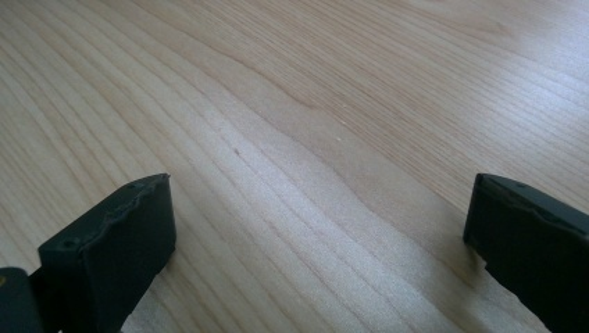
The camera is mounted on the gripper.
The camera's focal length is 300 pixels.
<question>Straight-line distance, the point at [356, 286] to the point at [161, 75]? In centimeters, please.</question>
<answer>About 11.4 centimeters</answer>
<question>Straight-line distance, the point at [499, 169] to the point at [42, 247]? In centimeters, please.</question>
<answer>About 13.1 centimeters</answer>
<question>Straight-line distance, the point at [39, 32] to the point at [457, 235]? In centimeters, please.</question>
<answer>About 20.0 centimeters</answer>
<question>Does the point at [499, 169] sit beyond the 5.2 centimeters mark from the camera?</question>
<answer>Yes</answer>
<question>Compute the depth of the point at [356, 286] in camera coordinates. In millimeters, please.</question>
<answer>About 90 millimeters</answer>
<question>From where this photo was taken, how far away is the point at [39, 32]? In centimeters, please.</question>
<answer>About 14.3 centimeters</answer>
